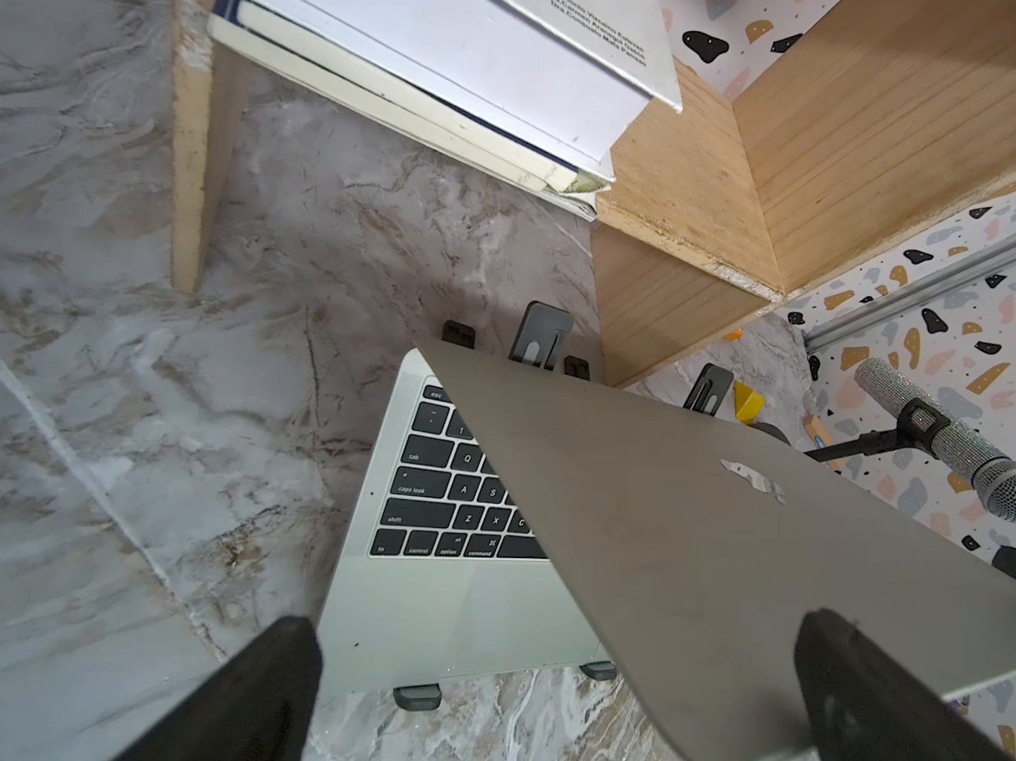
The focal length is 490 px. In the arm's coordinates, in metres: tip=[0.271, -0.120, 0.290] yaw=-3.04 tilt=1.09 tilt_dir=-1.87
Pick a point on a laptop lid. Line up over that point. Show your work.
Laptop lid: pixel (740, 551)
Where the gripper would land: (285, 645)
Gap right in the picture ≈ 0.080 m
Gap up in the picture ≈ 0.023 m
Picture right, in the arm's axes = (cos(yaw), sin(yaw)) = (cos(-3.04), sin(-3.04)) = (-0.995, -0.101)
Picture up, in the arm's axes = (-sin(yaw), cos(yaw)) = (0.101, -0.995)
Move = gap right × picture right + gap up × picture up = 0.080 × (-0.995, -0.101) + 0.023 × (0.101, -0.995) = (-0.077, -0.031) m
Goal = tip + move = (0.271, -0.120) + (-0.077, -0.031) = (0.194, -0.151) m
Distance to move = √((-0.077)² + (-0.031)²) = 0.083 m
Already lined up (within 0.02 m)? 0.083 ≥ 0.02, so no
